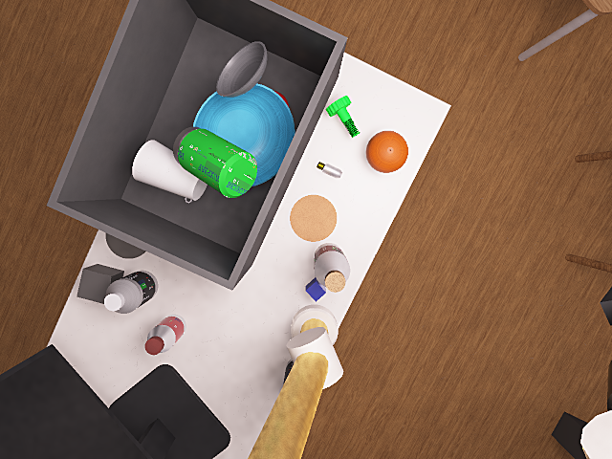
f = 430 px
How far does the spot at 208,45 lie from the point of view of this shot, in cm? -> 82.3 centimetres, roughly.
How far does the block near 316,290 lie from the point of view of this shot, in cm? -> 82.3 centimetres, roughly.
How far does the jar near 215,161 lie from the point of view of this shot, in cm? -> 60.7 centimetres, roughly.
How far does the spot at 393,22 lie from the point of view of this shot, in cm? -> 161.2 centimetres, roughly.
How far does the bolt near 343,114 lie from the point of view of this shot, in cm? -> 80.1 centimetres, roughly.
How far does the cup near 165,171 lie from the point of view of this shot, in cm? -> 69.3 centimetres, roughly.
